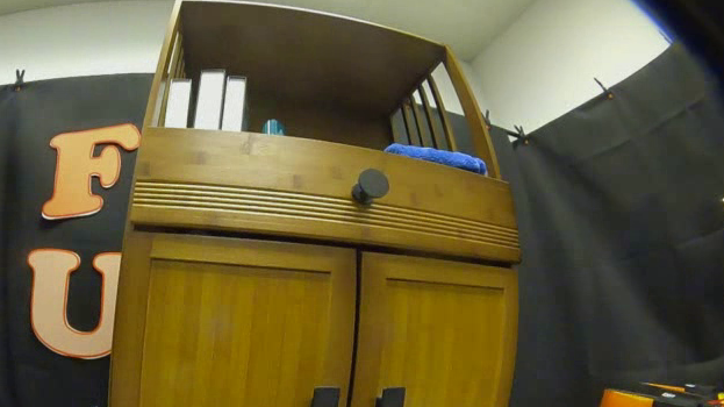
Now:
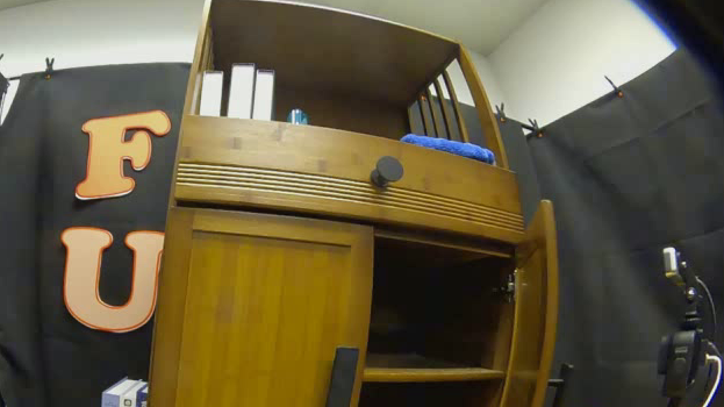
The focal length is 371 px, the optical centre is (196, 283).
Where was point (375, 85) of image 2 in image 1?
[357, 91]
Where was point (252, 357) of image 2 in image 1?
[220, 396]
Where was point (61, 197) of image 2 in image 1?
[27, 216]
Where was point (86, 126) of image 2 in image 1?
[55, 141]
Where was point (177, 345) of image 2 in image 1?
[137, 379]
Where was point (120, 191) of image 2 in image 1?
[87, 210]
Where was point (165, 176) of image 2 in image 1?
[126, 195]
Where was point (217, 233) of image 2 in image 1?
[178, 260]
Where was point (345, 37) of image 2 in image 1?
[324, 42]
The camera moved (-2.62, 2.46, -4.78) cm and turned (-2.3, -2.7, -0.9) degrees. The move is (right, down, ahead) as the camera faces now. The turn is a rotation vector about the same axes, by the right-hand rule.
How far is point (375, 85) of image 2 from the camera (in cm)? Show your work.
Match in image 1: (357, 91)
Lens distortion: too large to triangulate
Depth by eye ≈ 77.6 cm
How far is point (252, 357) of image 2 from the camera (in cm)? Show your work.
Match in image 1: (220, 396)
Lens distortion: too large to triangulate
Depth by eye ≈ 46.5 cm
